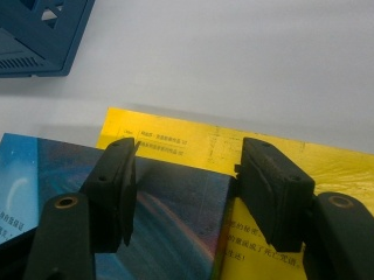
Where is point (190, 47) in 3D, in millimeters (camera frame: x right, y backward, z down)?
(2, -163, -59)

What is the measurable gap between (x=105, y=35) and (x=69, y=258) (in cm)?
18.9

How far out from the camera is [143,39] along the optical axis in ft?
0.594

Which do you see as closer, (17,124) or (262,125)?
(262,125)

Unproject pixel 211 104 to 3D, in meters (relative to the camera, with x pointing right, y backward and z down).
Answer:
(0.014, -0.145, -0.020)

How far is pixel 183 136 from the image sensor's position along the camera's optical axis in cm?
12.5

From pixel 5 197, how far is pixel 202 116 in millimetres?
126

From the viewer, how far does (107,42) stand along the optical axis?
19.4cm

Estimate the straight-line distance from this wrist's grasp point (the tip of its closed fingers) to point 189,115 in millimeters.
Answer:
42

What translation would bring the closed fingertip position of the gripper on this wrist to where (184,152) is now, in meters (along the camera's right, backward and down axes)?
(-0.001, -0.009, -0.001)

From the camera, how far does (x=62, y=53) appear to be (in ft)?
0.636

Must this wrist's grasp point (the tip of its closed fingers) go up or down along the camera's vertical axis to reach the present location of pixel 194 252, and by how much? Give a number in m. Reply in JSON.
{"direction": "down", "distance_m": 0.034}

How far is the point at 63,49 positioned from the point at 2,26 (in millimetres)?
46

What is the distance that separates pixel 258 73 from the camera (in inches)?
5.56

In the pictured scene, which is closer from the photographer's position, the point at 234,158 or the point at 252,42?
the point at 234,158

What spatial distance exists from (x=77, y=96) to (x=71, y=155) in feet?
0.260

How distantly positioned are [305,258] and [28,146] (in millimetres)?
150

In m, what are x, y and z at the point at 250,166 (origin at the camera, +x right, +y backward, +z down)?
(0.020, -0.084, 0.008)

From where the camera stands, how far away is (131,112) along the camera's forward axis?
140 mm

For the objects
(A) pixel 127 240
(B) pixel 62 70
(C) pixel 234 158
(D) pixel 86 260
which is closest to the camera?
(D) pixel 86 260

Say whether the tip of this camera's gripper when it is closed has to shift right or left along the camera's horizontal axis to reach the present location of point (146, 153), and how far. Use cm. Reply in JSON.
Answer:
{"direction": "left", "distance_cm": 2.0}

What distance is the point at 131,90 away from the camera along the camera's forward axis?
0.170m

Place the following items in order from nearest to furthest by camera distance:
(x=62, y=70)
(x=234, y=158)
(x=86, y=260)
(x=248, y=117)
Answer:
(x=86, y=260)
(x=234, y=158)
(x=248, y=117)
(x=62, y=70)

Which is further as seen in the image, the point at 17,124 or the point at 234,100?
the point at 17,124

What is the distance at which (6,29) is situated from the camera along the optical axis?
15.5 cm

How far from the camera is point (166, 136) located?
0.127 metres
